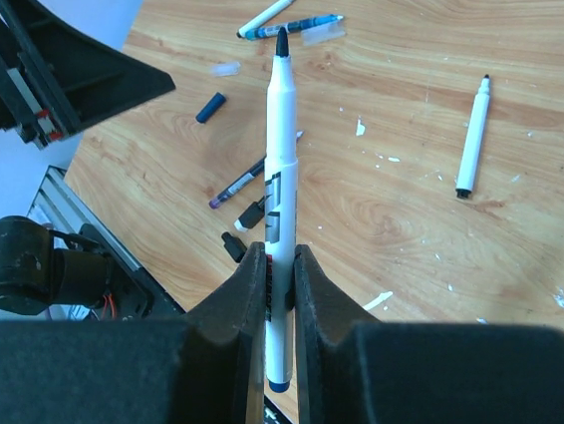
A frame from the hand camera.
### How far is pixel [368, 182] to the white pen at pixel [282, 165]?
7.8 inches

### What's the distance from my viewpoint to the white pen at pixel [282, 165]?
4.4 inches

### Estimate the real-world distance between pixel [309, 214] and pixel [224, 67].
8.7 inches

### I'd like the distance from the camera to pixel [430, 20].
11.6 inches

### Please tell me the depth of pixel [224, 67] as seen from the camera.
17.2 inches

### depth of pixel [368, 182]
11.7 inches

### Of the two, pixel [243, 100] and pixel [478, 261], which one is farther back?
pixel [243, 100]

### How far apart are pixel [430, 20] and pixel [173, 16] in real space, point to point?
15.0 inches

